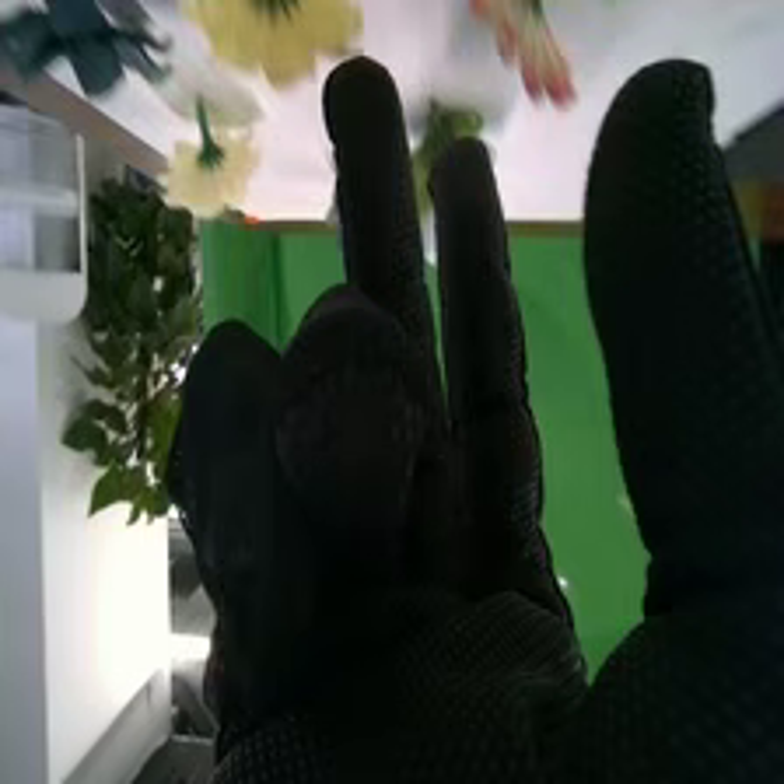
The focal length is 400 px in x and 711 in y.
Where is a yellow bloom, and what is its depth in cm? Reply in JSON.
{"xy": [201, 180], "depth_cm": 17.9}
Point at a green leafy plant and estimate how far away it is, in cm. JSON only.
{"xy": [141, 313], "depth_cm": 255.4}
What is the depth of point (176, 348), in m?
2.723
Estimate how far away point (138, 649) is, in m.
2.899
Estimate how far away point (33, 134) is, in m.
2.153
